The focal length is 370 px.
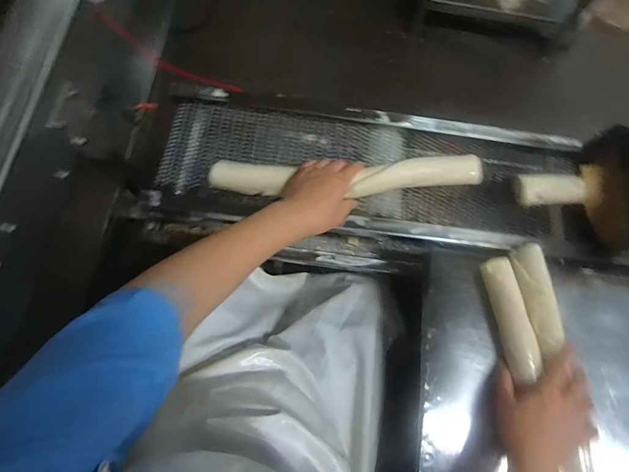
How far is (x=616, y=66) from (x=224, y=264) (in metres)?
1.921

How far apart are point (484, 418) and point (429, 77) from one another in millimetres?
1655

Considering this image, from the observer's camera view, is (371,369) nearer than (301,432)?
No

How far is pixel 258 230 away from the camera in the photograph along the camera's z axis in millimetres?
461

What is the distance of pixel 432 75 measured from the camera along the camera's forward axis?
1758mm

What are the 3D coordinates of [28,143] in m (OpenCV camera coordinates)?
(-0.432, -0.141, 0.595)

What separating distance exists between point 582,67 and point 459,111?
537mm

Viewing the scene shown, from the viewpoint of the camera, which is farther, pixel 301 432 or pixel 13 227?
pixel 13 227

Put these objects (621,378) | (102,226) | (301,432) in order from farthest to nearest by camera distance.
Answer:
1. (102,226)
2. (621,378)
3. (301,432)

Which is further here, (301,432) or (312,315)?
(312,315)

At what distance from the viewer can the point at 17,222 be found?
0.595m

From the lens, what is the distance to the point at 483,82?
1.758 m

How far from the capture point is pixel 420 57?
169.9 centimetres

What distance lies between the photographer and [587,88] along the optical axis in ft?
5.254

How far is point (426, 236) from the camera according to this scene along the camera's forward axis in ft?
1.964

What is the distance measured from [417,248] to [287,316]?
305 millimetres

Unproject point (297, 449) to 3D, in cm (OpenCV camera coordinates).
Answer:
(-1.8, 24.2, 42.4)

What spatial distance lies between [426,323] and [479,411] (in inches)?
5.40

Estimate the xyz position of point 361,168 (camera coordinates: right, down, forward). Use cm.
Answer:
(7.2, -10.2, 56.2)

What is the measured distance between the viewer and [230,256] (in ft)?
1.422

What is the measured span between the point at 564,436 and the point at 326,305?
392 mm

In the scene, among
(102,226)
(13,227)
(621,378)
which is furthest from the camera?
(102,226)

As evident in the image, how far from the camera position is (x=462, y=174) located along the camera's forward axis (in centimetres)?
58.2
